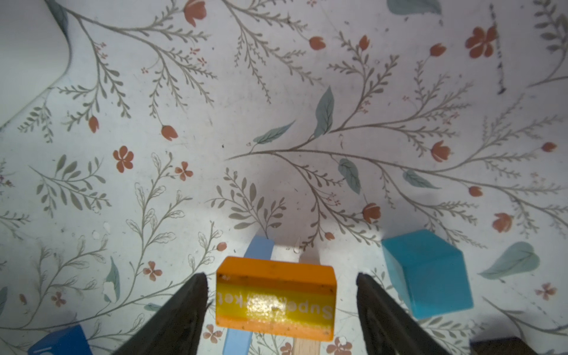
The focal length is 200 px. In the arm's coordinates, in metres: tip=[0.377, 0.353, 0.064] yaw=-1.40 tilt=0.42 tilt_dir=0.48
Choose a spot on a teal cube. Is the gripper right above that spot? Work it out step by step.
Teal cube: pixel (427, 273)
Where the gripper would land: (280, 285)
Offset right in the picture ≈ 0.074 m
Offset up in the picture ≈ 0.003 m
Picture right, in the arm's axes = (cos(yaw), sin(yaw)) = (cos(-1.40), sin(-1.40)) = (0.170, -0.985)
Picture up, in the arm's axes = (-sin(yaw), cos(yaw)) = (0.985, 0.170)
Move = offset right × picture right + offset up × picture up = 0.074 × (0.170, -0.985) + 0.003 × (0.985, 0.170) = (0.016, -0.072) m
Target = tip + move = (0.377, 0.353) + (0.016, -0.072) = (0.393, 0.281) m
Length of the move = √(0.016² + (-0.072)²) = 0.074 m
Lined up (within 0.02 m)? 0.074 ≥ 0.02, so no
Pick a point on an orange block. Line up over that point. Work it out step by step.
Orange block: pixel (274, 298)
Where the gripper would land: (280, 285)
Offset right in the picture ≈ -0.002 m
Offset up in the picture ≈ -0.005 m
Picture right, in the arm's axes = (cos(yaw), sin(yaw)) = (cos(-1.40), sin(-1.40)) = (0.170, -0.985)
Picture up, in the arm's axes = (-sin(yaw), cos(yaw)) = (0.985, 0.170)
Move = offset right × picture right + offset up × picture up = -0.002 × (0.170, -0.985) + (-0.005) × (0.985, 0.170) = (-0.005, 0.001) m
Target = tip + move = (0.377, 0.353) + (-0.005, 0.001) = (0.372, 0.354) m
Length of the move = √((-0.005)² + 0.001²) = 0.005 m
Lined up before the move (within 0.02 m)? 0.005 < 0.02, so yes
